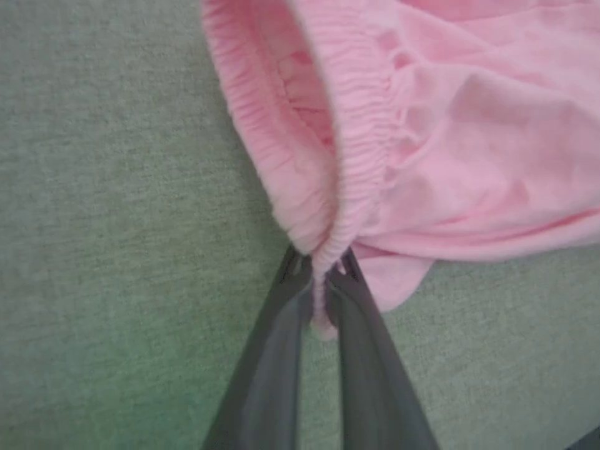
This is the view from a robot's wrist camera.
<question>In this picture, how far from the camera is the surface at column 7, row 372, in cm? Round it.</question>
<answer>9cm</answer>
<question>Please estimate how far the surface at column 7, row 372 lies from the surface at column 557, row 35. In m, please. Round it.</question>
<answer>0.27m</answer>
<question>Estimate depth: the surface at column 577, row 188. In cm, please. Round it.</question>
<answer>13cm</answer>
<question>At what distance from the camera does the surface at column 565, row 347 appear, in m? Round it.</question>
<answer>0.14m</answer>
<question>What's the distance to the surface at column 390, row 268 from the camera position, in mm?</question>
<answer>113mm</answer>
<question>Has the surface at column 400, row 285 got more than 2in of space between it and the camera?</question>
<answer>Yep</answer>
